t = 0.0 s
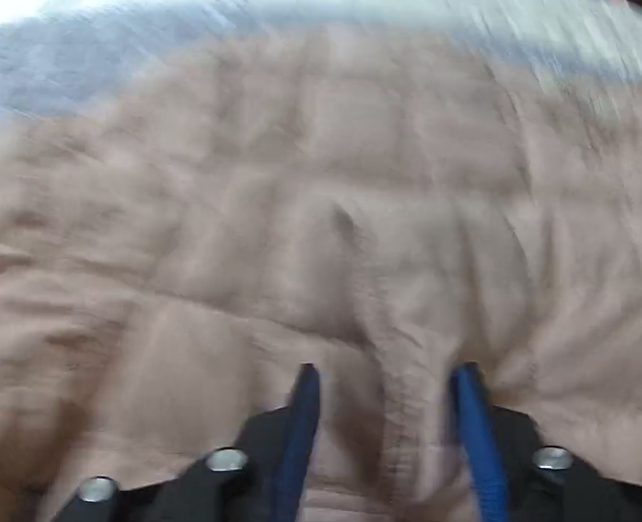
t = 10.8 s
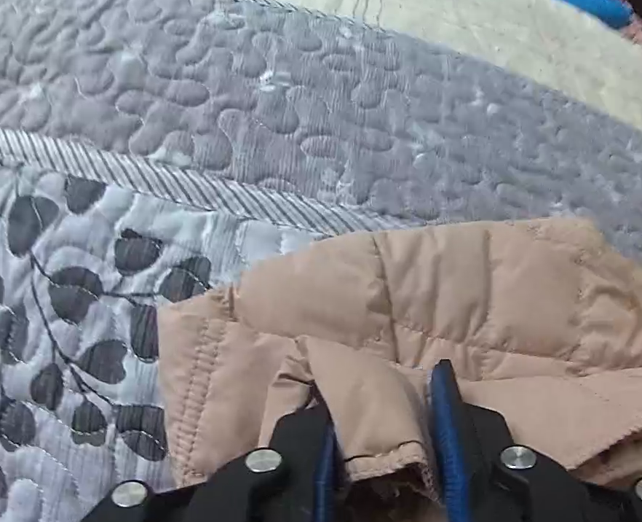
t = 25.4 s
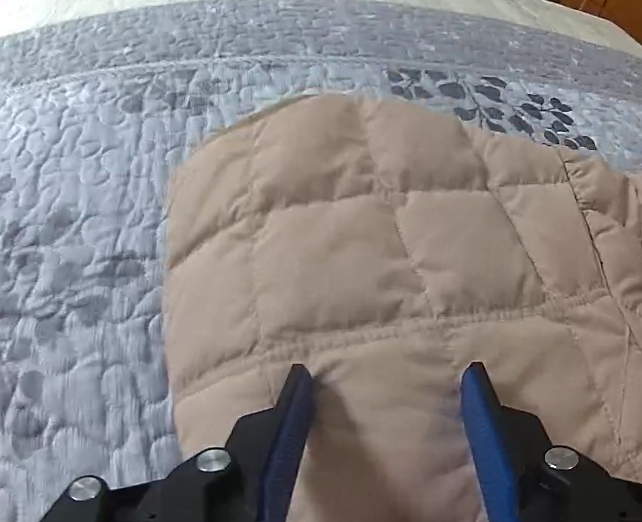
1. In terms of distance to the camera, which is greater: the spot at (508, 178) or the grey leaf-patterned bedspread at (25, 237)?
The grey leaf-patterned bedspread at (25, 237).
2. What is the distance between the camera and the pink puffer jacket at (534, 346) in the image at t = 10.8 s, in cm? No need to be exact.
Approx. 16 centimeters.
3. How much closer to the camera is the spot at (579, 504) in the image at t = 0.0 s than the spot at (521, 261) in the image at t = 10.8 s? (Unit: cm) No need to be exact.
12 centimeters.
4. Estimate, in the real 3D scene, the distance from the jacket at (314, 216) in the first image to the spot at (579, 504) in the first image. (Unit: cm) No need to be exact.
Approx. 14 centimeters.
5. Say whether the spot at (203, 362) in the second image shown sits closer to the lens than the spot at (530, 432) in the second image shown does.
No.
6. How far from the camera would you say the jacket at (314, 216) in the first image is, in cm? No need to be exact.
Approx. 17 centimeters.
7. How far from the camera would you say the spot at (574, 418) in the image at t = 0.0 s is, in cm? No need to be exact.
Approx. 14 centimeters.
